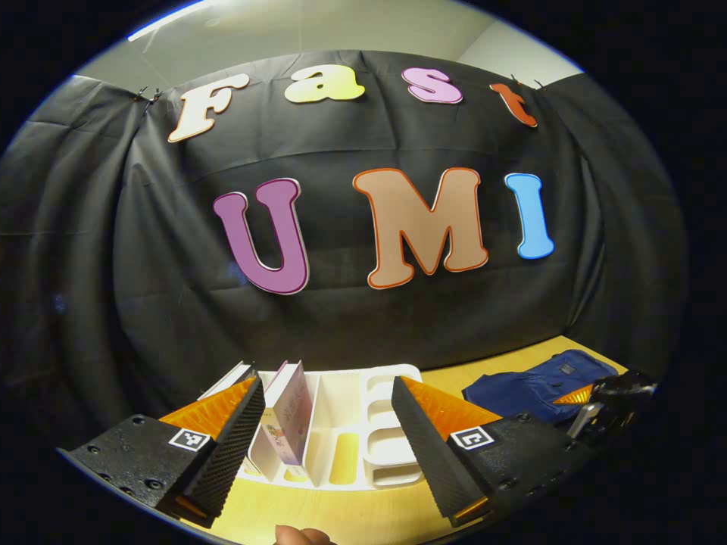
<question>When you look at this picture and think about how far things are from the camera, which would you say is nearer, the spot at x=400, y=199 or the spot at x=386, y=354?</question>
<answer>The spot at x=400, y=199 is closest.</answer>
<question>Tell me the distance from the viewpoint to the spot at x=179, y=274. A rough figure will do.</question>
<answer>About 541 mm.</answer>
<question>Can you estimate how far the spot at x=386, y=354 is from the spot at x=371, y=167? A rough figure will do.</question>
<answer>Looks like 565 mm.</answer>
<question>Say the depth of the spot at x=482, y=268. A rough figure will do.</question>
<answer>I'd say 617 mm.</answer>
